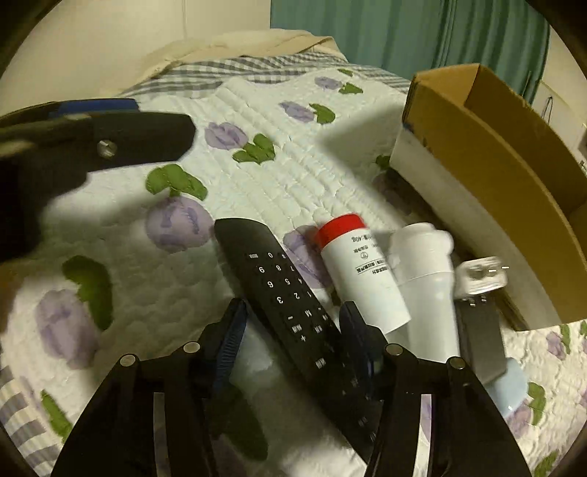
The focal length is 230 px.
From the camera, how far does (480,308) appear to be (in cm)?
10.3

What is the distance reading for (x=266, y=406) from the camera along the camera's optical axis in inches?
3.78

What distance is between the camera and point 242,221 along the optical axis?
0.137 metres

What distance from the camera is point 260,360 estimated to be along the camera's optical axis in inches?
4.28

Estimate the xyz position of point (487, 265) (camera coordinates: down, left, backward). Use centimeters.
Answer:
(1.2, -12.3, -10.3)

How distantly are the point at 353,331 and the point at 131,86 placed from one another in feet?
1.031

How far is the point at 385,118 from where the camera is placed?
233mm

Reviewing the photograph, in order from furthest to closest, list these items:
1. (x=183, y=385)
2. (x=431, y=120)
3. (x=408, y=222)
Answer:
(x=408, y=222)
(x=431, y=120)
(x=183, y=385)

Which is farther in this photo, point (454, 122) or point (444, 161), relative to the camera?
point (444, 161)

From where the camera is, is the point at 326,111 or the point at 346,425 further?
the point at 326,111

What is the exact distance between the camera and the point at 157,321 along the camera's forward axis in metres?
0.099

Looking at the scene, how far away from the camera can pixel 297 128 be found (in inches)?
8.10

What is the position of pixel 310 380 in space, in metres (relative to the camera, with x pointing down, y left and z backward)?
(0.065, -0.008, -0.096)

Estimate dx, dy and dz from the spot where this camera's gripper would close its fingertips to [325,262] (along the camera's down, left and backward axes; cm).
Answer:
(-2.7, -1.9, -0.5)

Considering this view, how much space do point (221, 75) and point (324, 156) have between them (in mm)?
205

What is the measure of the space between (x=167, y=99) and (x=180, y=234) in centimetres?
16.1

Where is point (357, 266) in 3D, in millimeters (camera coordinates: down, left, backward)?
(11, -35, -119)

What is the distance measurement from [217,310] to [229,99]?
21.5 cm

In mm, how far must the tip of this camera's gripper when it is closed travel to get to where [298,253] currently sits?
37

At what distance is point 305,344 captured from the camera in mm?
103

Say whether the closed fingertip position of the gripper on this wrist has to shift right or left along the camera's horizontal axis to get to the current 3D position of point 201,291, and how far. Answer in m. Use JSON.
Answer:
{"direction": "left", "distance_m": 0.052}

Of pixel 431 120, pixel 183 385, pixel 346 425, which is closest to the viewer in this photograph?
pixel 183 385

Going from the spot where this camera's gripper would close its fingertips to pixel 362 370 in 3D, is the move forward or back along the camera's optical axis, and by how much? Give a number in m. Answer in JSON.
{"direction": "back", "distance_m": 0.053}

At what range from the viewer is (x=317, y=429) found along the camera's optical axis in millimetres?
92

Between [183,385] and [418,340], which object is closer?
[183,385]

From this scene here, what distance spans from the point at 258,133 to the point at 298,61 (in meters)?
0.357

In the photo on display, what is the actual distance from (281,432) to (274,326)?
0.061 metres
